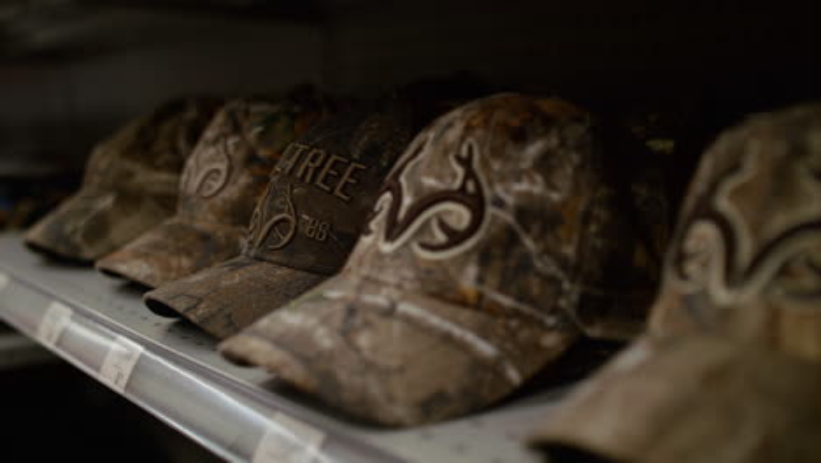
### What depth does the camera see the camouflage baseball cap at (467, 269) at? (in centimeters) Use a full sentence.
From the lens, the camouflage baseball cap at (467, 269) is about 68.4 cm away.

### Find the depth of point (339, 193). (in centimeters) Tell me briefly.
The camera's distance to point (339, 193) comes out to 82.3 cm.

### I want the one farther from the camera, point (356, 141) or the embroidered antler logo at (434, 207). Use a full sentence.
In this photo, of point (356, 141) and the embroidered antler logo at (434, 207), the more distant one is point (356, 141).

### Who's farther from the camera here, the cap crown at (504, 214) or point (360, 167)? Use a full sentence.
From the camera's viewpoint, the farther of the cap crown at (504, 214) and point (360, 167) is point (360, 167).

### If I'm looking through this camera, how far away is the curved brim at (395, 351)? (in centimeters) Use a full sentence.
From the lens, the curved brim at (395, 351) is about 65.5 cm away.

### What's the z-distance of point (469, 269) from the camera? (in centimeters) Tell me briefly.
The picture puts point (469, 269) at a depth of 68.3 cm.

